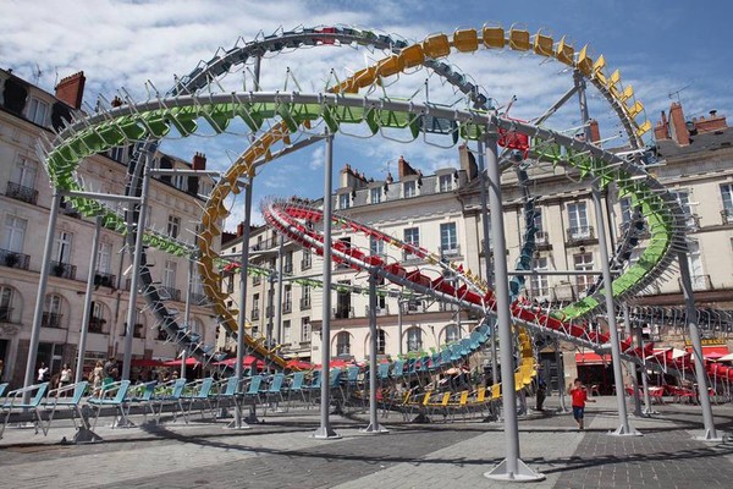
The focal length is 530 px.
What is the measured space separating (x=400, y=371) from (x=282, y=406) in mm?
9398

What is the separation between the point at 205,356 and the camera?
19.5 meters

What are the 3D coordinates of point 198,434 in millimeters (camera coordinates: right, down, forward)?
(-4232, 4786, 13305)

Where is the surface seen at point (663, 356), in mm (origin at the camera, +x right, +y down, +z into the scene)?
(9762, 3668, 17328)

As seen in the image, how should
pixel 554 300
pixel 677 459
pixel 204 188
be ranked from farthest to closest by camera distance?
pixel 204 188 → pixel 554 300 → pixel 677 459

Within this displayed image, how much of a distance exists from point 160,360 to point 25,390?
2555 cm

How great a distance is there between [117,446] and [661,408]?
2222 centimetres

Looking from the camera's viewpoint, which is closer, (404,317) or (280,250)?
(280,250)

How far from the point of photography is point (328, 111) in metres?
10.2

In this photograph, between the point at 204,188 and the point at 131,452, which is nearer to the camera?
the point at 131,452

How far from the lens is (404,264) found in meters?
42.8

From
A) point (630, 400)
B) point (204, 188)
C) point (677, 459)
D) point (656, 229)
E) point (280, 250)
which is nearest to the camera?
point (677, 459)

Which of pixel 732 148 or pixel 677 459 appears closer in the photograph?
pixel 677 459

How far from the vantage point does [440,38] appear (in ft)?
51.1

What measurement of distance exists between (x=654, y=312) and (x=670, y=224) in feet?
24.5

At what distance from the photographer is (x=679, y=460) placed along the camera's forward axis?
31.1ft

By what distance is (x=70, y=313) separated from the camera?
31.7m

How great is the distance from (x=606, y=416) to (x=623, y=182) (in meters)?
10.4

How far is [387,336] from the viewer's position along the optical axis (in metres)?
42.3

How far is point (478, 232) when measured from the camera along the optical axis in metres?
40.9

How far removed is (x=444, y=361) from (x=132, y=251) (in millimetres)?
11525

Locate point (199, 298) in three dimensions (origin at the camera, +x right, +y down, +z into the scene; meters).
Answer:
(-13.15, 4.29, 41.62)

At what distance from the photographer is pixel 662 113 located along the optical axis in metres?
40.8
